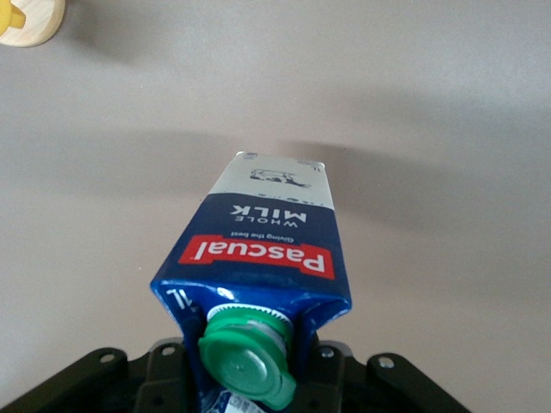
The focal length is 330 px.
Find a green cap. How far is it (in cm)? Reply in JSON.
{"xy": [245, 342], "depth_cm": 10.6}
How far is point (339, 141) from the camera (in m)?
0.426
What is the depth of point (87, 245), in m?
0.510
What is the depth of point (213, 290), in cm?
11.1
